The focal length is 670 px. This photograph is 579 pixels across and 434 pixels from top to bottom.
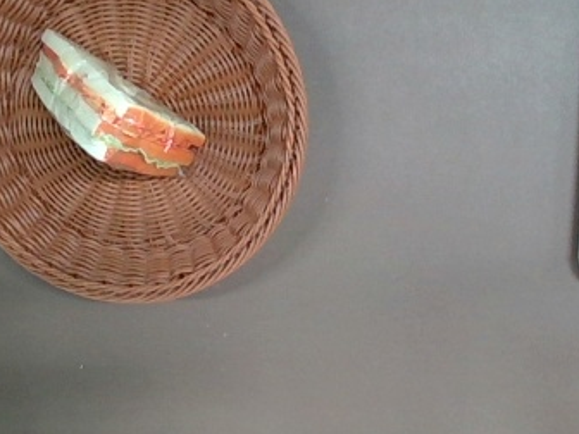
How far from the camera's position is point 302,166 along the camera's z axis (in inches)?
21.92

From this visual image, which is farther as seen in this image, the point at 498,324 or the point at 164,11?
the point at 498,324

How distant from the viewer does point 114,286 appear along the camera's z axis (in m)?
0.57

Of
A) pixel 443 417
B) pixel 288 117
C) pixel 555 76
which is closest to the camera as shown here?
pixel 288 117

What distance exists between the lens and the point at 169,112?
1.764ft

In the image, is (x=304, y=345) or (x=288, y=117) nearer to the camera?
(x=288, y=117)

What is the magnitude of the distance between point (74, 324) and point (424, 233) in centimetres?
33.7

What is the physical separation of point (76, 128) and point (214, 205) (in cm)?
14.1

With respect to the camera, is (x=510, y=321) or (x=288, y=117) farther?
(x=510, y=321)

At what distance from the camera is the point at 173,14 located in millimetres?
578

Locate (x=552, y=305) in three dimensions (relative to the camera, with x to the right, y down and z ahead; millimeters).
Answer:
(248, 84, 621)

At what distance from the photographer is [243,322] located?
0.62m

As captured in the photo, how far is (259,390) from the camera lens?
24.85 inches

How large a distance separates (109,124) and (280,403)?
310mm

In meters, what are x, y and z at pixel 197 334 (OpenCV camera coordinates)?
(-0.087, 0.112, 0.625)

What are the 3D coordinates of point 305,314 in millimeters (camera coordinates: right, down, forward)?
(15, 92, 622)

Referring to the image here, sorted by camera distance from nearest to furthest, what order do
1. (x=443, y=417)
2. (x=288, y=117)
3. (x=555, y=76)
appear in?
(x=288, y=117) < (x=555, y=76) < (x=443, y=417)

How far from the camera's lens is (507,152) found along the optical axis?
0.60 meters

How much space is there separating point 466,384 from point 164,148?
1.176ft

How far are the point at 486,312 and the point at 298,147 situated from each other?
9.46 inches

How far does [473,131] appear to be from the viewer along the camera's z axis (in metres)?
0.60

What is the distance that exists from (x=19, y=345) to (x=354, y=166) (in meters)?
0.35

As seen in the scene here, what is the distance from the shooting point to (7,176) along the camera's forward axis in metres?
0.58
